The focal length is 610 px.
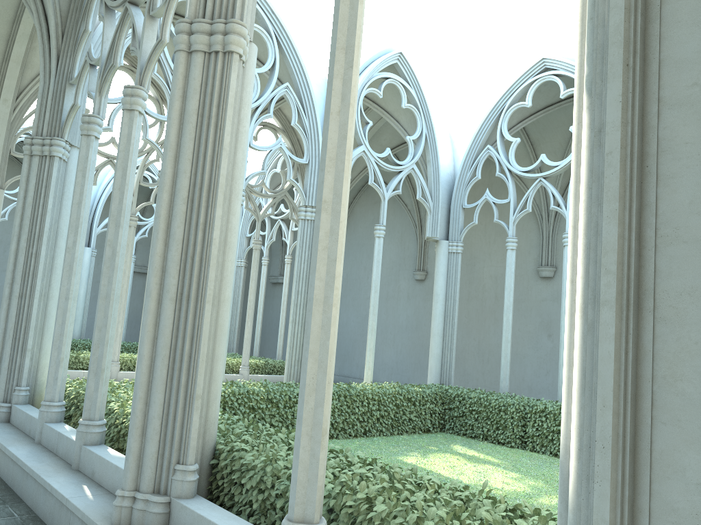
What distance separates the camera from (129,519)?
4.18m

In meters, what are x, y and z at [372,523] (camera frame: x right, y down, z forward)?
(0.12, 1.42, 3.30)

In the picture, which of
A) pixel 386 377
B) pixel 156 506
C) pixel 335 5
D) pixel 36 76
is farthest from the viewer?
pixel 386 377

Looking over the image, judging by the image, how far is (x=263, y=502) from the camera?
13.4ft

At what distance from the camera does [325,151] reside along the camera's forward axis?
11.1 feet

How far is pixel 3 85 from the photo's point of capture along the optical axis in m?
11.6

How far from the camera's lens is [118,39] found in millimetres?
6876

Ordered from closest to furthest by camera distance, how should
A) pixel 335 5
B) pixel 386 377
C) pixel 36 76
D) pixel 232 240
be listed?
pixel 335 5 → pixel 232 240 → pixel 36 76 → pixel 386 377

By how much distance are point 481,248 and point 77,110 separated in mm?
12820

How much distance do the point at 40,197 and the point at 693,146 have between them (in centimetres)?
806

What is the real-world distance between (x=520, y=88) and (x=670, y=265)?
471 inches

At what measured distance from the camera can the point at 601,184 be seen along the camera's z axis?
1894mm

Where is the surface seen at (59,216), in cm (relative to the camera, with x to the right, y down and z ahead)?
(-395, -63, 822)

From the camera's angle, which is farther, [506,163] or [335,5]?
[506,163]

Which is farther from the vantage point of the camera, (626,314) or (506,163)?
(506,163)

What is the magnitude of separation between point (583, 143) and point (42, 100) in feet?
26.6

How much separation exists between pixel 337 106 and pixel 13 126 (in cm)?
1113

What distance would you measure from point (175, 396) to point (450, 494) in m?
1.99

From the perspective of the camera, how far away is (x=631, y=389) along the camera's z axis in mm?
1742

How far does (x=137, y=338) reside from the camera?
26.5m

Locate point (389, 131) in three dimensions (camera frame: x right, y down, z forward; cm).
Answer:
(109, -364, 1684)

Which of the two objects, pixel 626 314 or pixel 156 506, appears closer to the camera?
pixel 626 314

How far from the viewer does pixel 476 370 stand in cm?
1777
